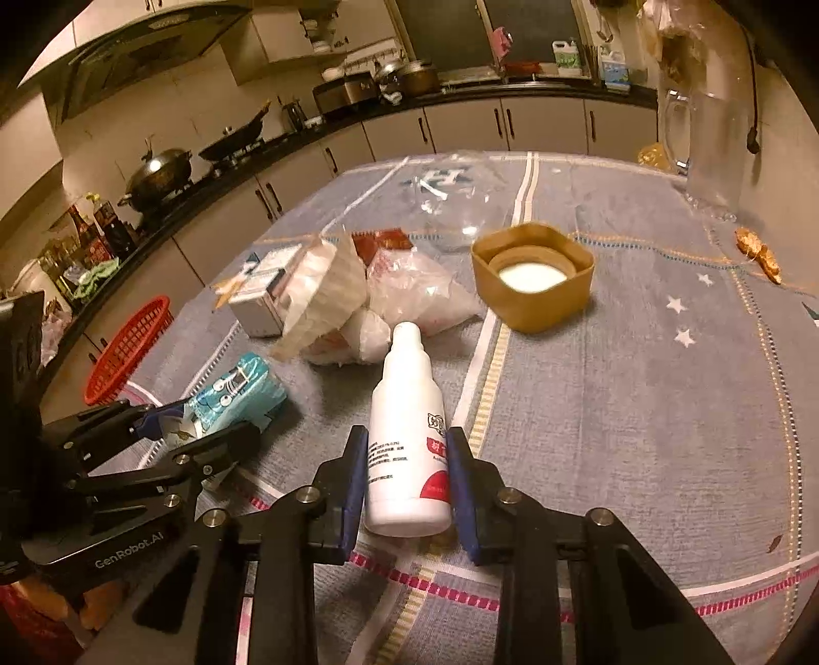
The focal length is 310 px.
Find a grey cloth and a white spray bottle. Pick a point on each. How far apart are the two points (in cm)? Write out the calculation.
Grey cloth: pixel (612, 414), depth ≈ 12.2 cm
White spray bottle: pixel (408, 479), depth ≈ 9.5 cm
Difference across the image ≈ 9.8 cm
Depth difference = 12.2 − 9.5 = 2.7 cm
Total distance = √(difference across the image² + depth difference²) = √(9.8² + 2.7²) = 10.2 cm
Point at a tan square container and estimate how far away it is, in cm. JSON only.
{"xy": [538, 243], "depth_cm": 19.1}
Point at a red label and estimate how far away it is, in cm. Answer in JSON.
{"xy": [436, 488], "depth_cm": 9.6}
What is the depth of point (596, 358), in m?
0.145
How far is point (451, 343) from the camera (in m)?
0.178
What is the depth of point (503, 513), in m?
0.073
